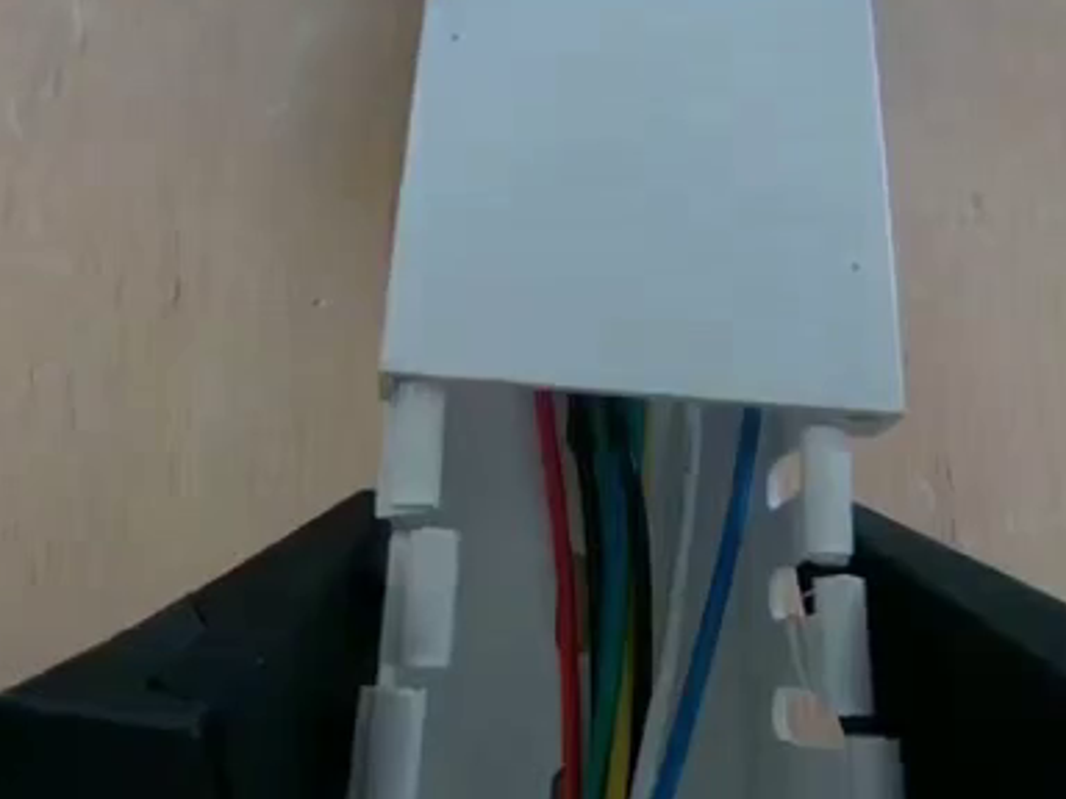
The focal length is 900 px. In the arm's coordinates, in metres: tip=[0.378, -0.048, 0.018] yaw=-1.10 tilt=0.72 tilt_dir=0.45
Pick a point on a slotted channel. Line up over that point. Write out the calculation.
Slotted channel: pixel (595, 708)
Going straight down, the gripper lands at: (602, 541)
Gap right in the picture ≈ -0.001 m
Gap up in the picture ≈ -0.020 m
Picture right, in the arm's axes = (cos(yaw), sin(yaw)) = (cos(-1.10), sin(-1.10)) = (0.454, -0.891)
Picture up, in the arm's axes = (-sin(yaw), cos(yaw)) = (0.891, 0.454)
Move = gap right · picture right + gap up · picture up = -0.001 · (0.454, -0.891) + (-0.020) · (0.891, 0.454) = (-0.018, -0.008) m
Goal = tip + move = (0.378, -0.048) + (-0.018, -0.008) = (0.360, -0.056) m
Length of the move = √((-0.018)² + (-0.008)²) = 0.01970 m
Lined up already (within 0.02 m)? 0.01970 < 0.02, so yes
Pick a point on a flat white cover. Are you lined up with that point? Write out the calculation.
Flat white cover: pixel (645, 126)
Going straight down, the gripper lands at: (602, 541)
Gap right in the picture ≈ 0.003 m
Gap up in the picture ≈ 0.039 m
Picture right, in the arm's axes = (cos(yaw), sin(yaw)) = (cos(-1.10), sin(-1.10)) = (0.454, -0.891)
Picture up, in the arm's axes = (-sin(yaw), cos(yaw)) = (0.891, 0.454)
Move = gap right · picture right + gap up · picture up = 0.003 · (0.454, -0.891) + 0.039 · (0.891, 0.454) = (0.036, 0.015) m
Goal = tip + move = (0.378, -0.048) + (0.036, 0.015) = (0.414, -0.033) m
Length of the move = √(0.036² + 0.015²) = 0.039 m
Lined up (within 0.02 m)? 0.039 ≥ 0.02, so no
